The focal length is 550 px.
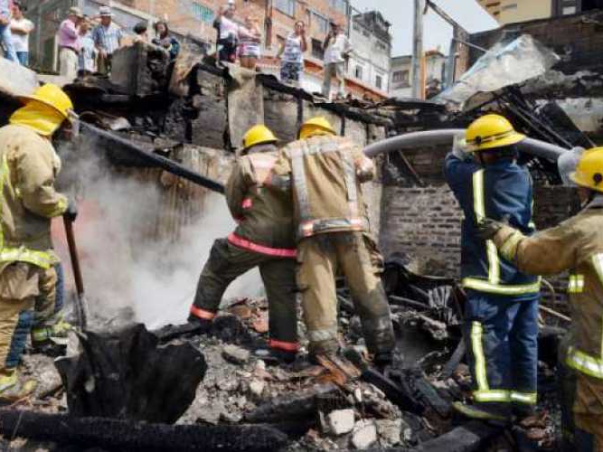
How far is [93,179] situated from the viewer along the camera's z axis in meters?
5.49

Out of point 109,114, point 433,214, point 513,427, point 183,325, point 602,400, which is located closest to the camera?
point 602,400

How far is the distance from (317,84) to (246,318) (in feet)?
65.6

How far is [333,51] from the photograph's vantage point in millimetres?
11666

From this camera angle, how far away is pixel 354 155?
4372mm

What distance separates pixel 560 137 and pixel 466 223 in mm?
5773

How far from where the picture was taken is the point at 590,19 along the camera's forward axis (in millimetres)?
11836

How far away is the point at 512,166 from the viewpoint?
11.5ft

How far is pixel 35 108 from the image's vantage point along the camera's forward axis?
380cm

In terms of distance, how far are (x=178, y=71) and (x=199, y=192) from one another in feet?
4.41

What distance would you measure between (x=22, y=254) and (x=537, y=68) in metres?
9.59

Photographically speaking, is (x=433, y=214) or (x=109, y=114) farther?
(x=433, y=214)

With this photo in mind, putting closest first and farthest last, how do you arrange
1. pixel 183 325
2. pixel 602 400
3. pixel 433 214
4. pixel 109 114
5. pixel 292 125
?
pixel 602 400, pixel 183 325, pixel 109 114, pixel 292 125, pixel 433 214

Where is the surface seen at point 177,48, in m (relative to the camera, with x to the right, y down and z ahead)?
(-1.49, -2.14, 6.69)

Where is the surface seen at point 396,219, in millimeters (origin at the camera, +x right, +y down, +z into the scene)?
(1687, -121, 9871)

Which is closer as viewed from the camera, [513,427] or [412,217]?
[513,427]

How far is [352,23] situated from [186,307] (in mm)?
35361

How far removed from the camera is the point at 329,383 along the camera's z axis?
3.65 meters

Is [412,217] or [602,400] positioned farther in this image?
[412,217]

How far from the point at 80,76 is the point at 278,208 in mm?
3125

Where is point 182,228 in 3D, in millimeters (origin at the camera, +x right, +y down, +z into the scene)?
(-1345, 25, 6251)

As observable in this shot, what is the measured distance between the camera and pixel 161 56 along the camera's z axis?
600cm

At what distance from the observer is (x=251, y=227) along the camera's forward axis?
14.3 ft
